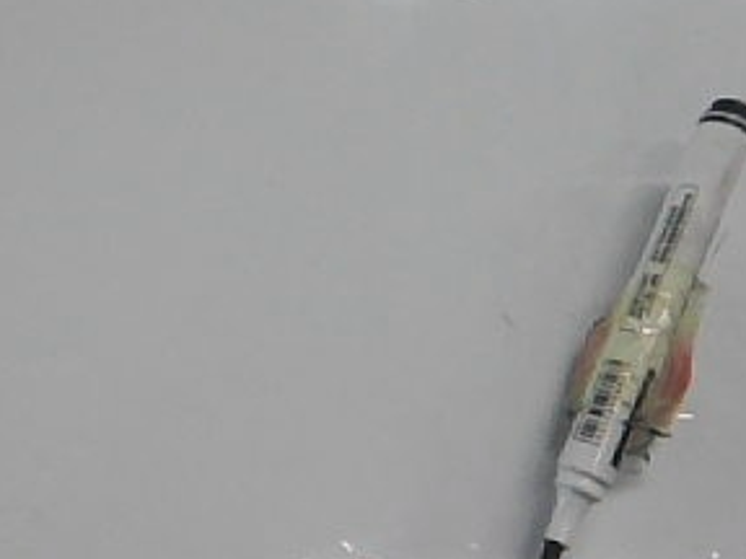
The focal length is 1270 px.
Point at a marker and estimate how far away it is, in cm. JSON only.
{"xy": [641, 345], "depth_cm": 32.9}
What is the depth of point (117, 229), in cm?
35.7
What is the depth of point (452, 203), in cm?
36.3
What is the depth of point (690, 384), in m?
0.350
